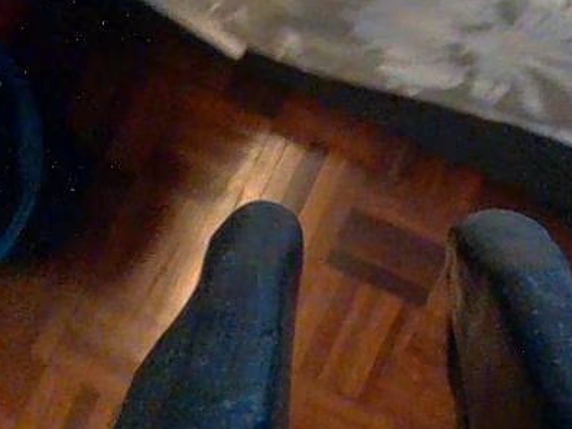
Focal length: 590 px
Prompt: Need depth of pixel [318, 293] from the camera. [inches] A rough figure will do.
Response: Pixel [318, 293] sits about 28 inches away.

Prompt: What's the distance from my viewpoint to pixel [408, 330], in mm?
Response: 680 millimetres, roughly.

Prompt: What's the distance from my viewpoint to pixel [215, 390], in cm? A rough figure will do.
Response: About 6 centimetres from the camera.

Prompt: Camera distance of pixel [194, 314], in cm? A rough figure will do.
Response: Roughly 7 centimetres from the viewpoint.

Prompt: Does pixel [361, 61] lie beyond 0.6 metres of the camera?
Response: no

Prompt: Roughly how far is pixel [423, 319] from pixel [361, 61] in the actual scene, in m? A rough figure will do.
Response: Roughly 0.36 metres.

